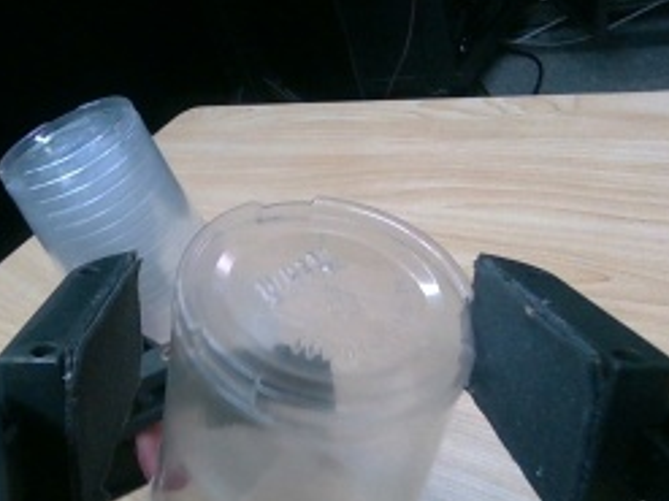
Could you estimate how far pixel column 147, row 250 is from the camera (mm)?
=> 190 millimetres
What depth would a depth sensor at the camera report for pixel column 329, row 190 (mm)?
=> 467 millimetres
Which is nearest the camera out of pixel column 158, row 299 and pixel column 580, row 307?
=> pixel column 580, row 307
